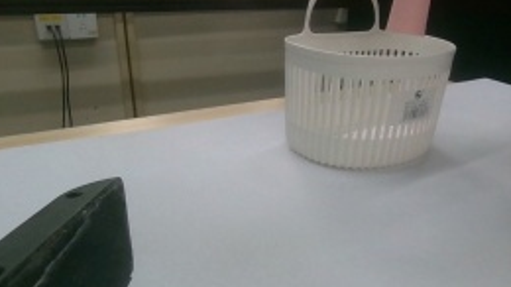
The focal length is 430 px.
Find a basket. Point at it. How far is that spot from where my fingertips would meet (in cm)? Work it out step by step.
Where the fingertips would meet: at (320, 195), depth: about 11.4 cm
Basket: at (368, 99), depth: about 33.9 cm
Ahead = object depth - fingertip depth = 33.9 - 11.4 = 22.5 cm
Right of the fingertips: about 5.7 cm
Down from the fingertips: about -6.1 cm
Total distance = sqrt(ahead^2 + right^2 + down^2) = sqrt(22.5^2 + 5.7^2 + (-6.1)^2) = 24.0 cm
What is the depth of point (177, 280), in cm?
24.0
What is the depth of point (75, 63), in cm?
133.3
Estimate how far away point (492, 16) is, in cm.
115.7
